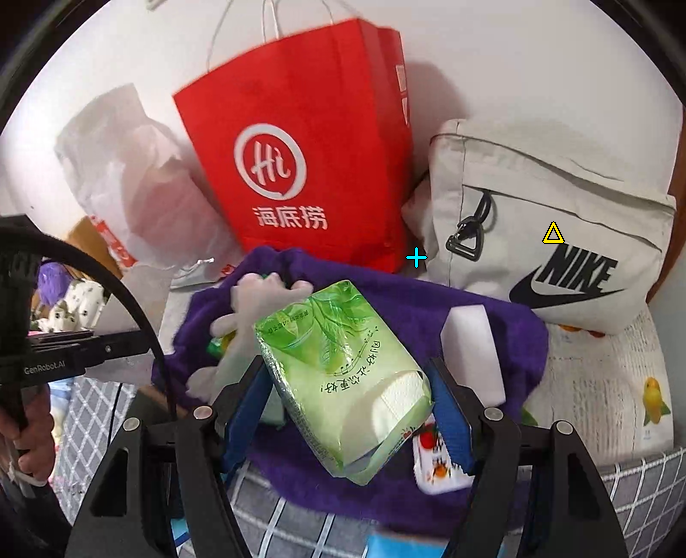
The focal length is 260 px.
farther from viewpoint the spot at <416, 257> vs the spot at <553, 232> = spot at <416, 257>
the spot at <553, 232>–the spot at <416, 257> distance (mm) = 169
